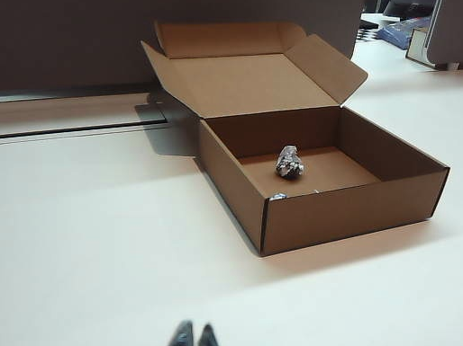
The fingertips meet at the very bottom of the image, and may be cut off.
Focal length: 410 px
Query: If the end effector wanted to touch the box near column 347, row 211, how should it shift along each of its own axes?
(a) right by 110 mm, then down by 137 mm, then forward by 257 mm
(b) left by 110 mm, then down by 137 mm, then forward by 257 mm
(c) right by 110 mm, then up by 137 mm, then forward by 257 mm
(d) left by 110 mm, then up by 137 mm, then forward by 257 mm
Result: a
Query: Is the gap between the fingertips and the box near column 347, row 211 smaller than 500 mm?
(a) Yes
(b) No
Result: a
